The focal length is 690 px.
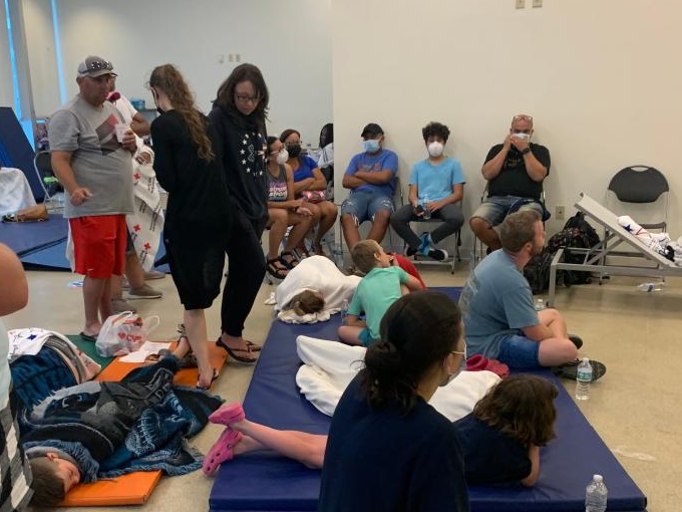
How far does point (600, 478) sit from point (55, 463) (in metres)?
1.91

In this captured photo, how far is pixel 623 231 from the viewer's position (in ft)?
15.8

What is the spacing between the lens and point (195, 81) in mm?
10489

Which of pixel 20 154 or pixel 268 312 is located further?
pixel 20 154

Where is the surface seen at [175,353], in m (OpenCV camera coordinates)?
(-0.88, 0.52, 3.61)

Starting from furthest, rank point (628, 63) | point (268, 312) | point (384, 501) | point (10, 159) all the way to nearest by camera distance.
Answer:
point (10, 159) → point (628, 63) → point (268, 312) → point (384, 501)

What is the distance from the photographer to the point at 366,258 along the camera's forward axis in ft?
12.5

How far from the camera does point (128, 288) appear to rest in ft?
17.4

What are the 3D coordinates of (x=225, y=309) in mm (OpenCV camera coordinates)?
(-633, 293, 3718)

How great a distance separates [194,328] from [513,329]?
5.21ft

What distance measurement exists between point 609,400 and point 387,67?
3.77 metres

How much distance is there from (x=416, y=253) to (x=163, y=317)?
2.42 m

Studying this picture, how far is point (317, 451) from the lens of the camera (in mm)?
2524

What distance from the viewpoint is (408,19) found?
6026mm

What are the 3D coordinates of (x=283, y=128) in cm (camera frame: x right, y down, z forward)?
(-86, -189, 1025)

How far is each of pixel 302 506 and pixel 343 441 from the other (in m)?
1.13

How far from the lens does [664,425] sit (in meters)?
3.08

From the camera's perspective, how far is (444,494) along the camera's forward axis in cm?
126

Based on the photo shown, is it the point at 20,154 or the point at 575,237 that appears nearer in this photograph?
the point at 575,237

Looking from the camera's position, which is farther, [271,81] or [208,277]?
[271,81]

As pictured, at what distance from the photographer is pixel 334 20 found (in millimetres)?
6131

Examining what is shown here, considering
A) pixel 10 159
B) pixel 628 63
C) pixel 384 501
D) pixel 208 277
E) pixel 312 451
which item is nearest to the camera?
pixel 384 501

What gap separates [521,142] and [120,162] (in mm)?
3291
